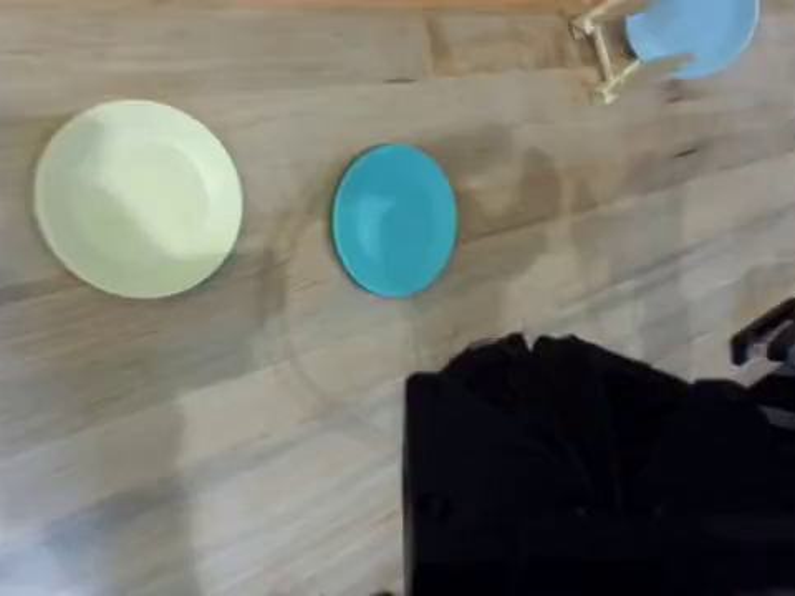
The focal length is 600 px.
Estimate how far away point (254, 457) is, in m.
0.42
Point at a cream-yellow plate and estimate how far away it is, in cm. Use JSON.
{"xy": [136, 173], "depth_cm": 35.6}
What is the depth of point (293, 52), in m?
0.41
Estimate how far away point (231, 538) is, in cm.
41.7
